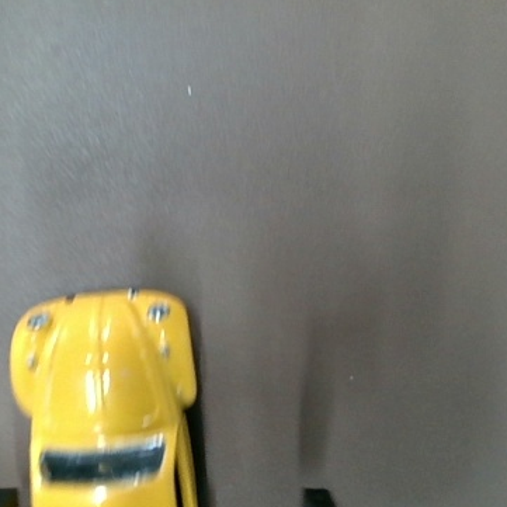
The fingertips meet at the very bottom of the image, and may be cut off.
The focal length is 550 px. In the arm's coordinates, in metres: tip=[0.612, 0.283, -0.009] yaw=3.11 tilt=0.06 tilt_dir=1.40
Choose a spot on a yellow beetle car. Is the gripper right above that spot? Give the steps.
Yellow beetle car: at (101, 361)
Going straight down, the gripper lands at: (161, 504)
Error right in the image ≈ -0.010 m
Error up in the image ≈ 0.053 m
Image right, in the arm's axes = (cos(yaw), sin(yaw)) = (cos(3.11), sin(3.11)) = (-1.000, 0.032)
Image up, in the arm's axes = (-sin(yaw), cos(yaw)) = (-0.032, -1.000)
Move = error right × image right + error up × image up = -0.010 × (-1.000, 0.032) + 0.053 × (-0.032, -1.000) = (0.008, -0.053) m
New position = tip + move = (0.612, 0.283) + (0.008, -0.053) = (0.620, 0.230) m
Length of the move = √(0.008² + (-0.053)²) = 0.054 m
Lined up (within 0.02 m)? 0.054 ≥ 0.02, so no
